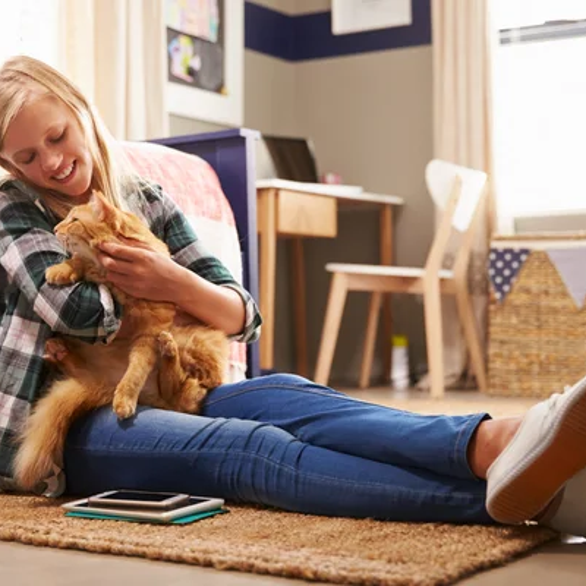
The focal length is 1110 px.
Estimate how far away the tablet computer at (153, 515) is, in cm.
154.7
